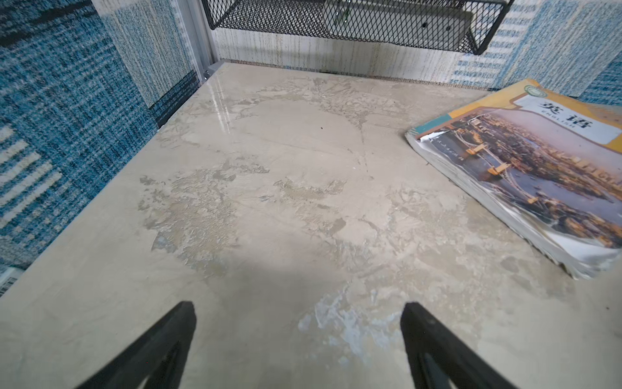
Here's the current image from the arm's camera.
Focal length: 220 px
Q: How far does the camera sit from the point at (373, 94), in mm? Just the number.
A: 332
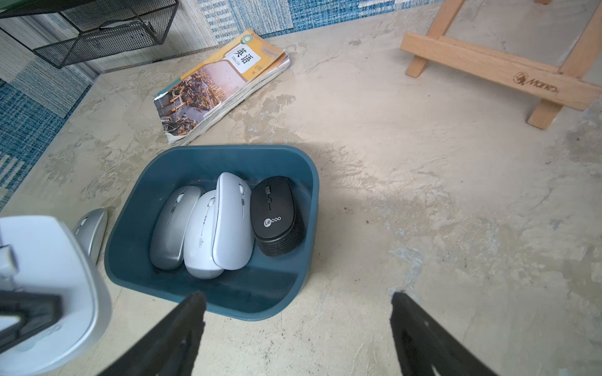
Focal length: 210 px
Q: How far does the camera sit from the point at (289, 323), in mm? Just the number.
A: 226
